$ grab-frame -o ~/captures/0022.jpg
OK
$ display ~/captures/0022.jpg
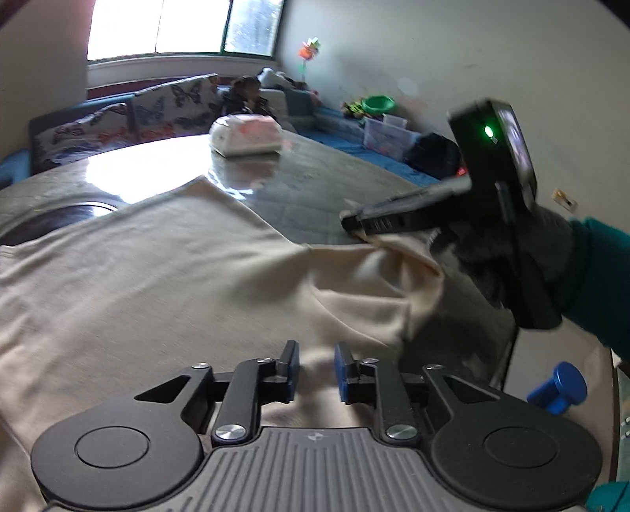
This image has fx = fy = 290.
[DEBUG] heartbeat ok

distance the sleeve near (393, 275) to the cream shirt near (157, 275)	7.8 inches
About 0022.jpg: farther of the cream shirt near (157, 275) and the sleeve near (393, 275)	the sleeve
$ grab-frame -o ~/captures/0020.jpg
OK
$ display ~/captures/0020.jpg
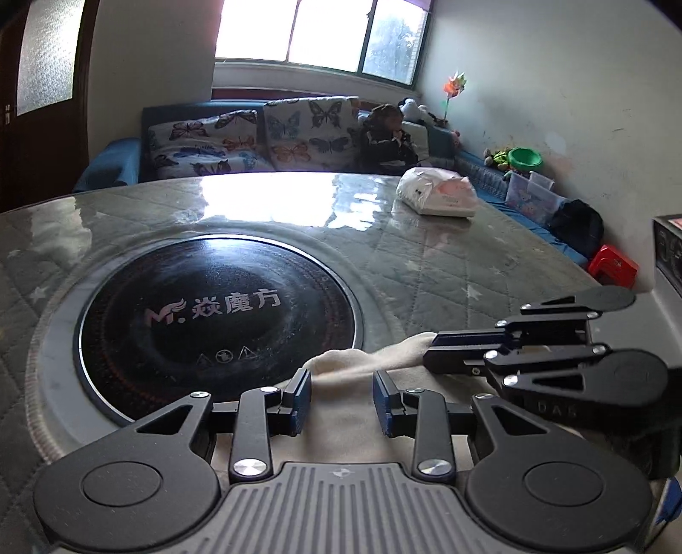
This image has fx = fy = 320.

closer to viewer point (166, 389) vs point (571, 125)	point (166, 389)
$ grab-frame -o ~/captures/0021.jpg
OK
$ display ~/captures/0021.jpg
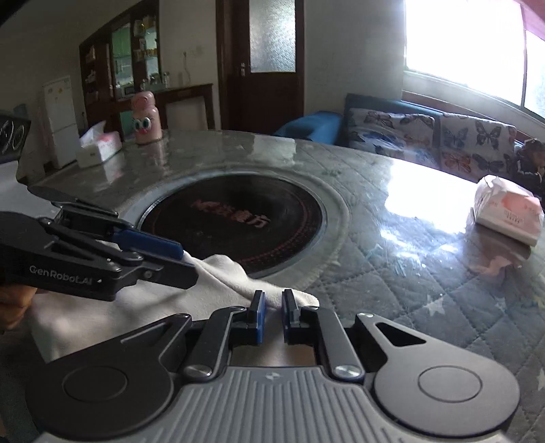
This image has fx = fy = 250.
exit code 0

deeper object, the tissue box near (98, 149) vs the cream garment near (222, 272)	the tissue box
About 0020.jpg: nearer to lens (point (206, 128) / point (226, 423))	point (226, 423)
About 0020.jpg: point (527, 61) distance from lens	63.1 inches
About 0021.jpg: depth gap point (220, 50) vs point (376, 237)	63.8 inches
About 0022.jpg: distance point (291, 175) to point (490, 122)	13.6 inches
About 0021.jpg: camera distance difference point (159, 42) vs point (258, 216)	67.1 inches
